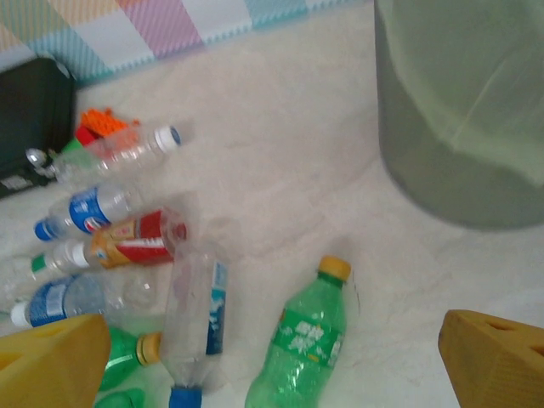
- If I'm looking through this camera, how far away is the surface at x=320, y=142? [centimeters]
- approx. 41.1 cm
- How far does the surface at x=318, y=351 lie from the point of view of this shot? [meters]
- approx. 0.275 m
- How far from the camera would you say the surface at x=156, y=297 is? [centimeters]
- approx. 39.1 cm
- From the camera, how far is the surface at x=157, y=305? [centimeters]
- approx. 38.8 cm
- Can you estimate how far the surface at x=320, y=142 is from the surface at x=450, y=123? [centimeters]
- approx. 24.3 cm
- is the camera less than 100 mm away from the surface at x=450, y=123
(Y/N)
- N
